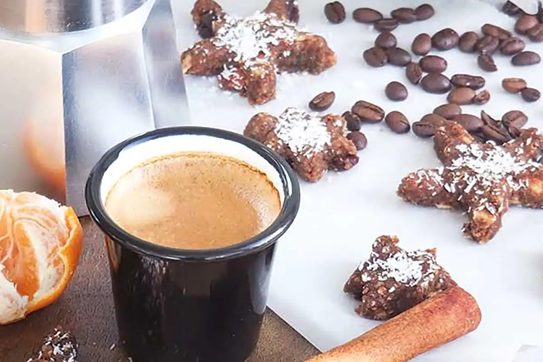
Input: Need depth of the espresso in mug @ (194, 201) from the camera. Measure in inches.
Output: 15.8 inches
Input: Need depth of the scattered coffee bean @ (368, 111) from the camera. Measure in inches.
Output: 19.4 inches
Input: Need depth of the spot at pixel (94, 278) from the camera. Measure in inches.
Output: 17.0 inches
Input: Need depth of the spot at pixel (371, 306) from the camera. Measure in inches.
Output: 16.6 inches
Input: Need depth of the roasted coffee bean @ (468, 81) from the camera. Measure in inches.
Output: 20.0 inches
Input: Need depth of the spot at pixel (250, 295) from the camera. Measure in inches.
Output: 15.7 inches
